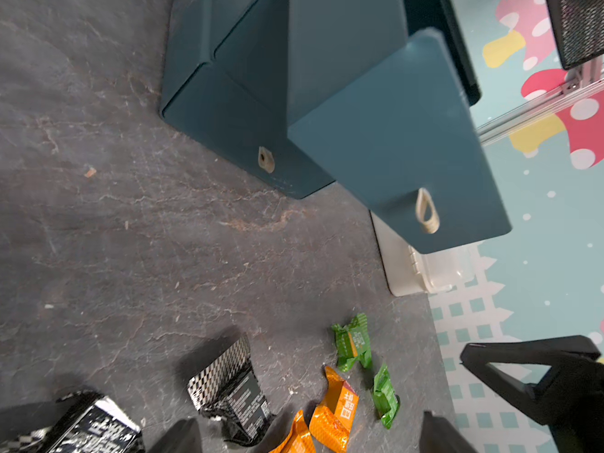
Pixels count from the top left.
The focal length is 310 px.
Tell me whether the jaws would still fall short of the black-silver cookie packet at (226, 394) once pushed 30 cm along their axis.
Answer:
no
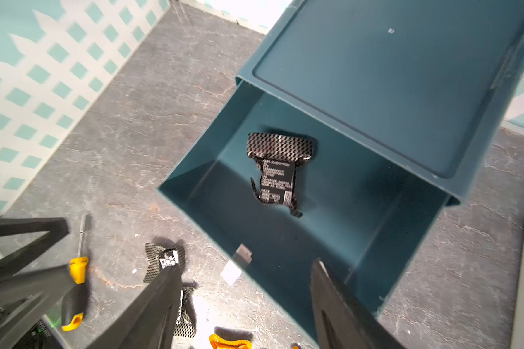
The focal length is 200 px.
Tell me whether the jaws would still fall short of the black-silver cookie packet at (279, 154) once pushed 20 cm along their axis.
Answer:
no
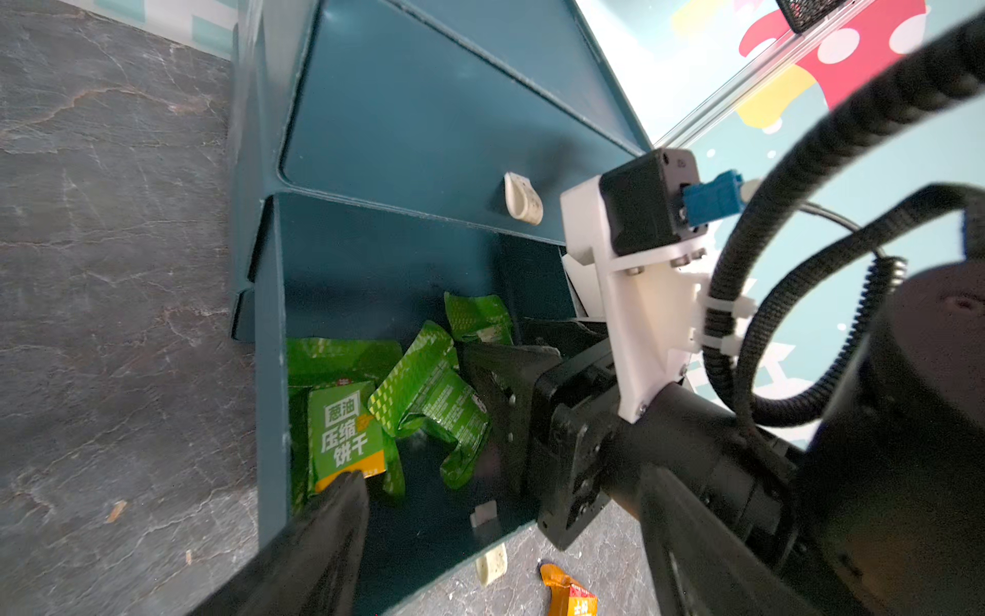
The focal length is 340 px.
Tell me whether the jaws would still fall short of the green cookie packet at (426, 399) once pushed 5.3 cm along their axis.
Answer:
yes
